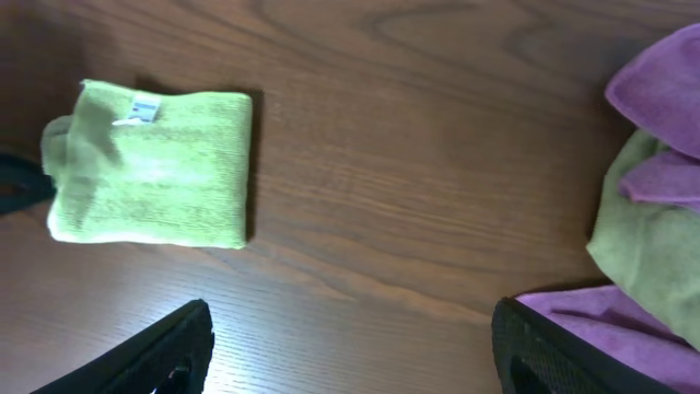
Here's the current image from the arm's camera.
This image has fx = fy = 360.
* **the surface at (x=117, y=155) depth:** 284 mm
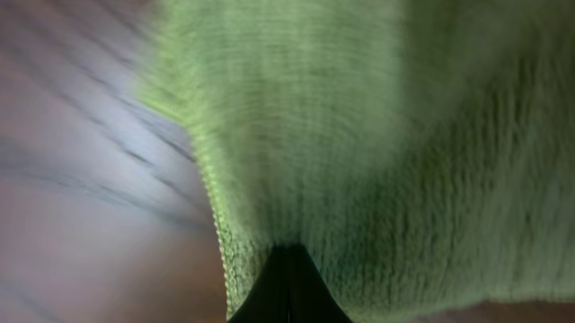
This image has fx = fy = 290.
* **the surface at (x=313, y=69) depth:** 74 mm
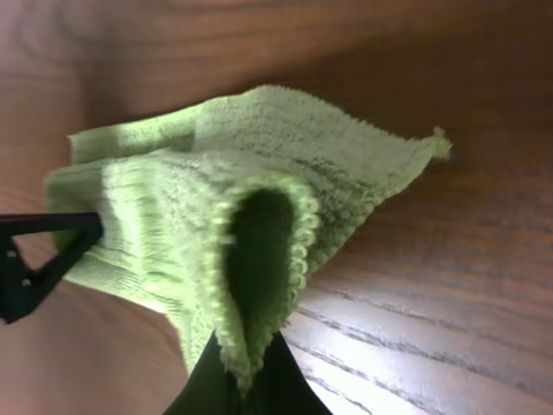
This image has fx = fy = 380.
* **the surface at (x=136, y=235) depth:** 233 mm
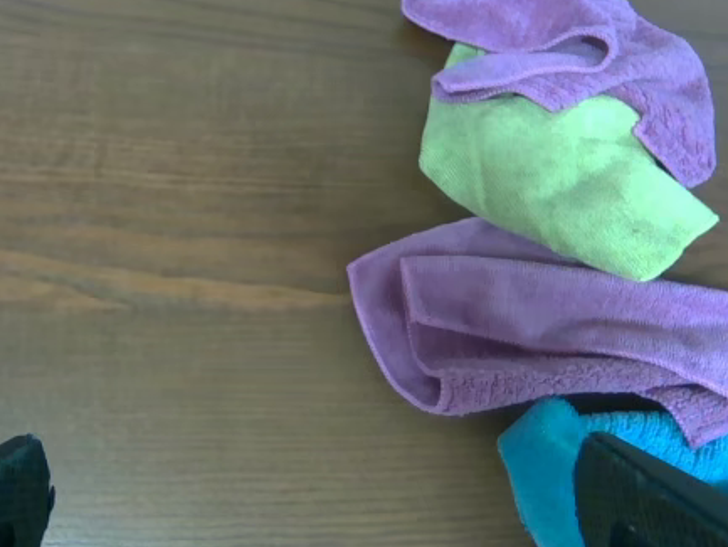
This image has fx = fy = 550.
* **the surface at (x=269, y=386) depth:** 301 mm
